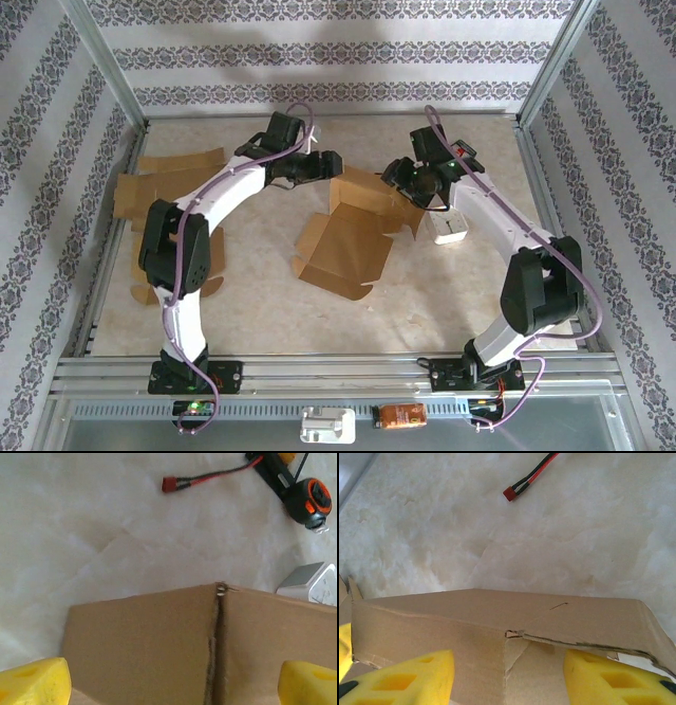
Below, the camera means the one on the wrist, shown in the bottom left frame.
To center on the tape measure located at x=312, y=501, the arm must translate right.
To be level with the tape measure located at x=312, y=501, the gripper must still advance 281 mm.
